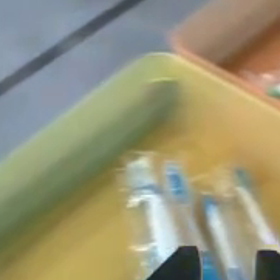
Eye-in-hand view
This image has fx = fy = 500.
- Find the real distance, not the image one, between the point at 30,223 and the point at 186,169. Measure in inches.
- roughly 4.3 inches
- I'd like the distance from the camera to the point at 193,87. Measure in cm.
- roughly 32.8 centimeters
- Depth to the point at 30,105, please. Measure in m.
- roughly 1.801 meters
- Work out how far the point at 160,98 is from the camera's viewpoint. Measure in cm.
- roughly 35.2 centimeters
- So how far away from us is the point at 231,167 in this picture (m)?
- roughly 0.330 meters
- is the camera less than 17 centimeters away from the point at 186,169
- no
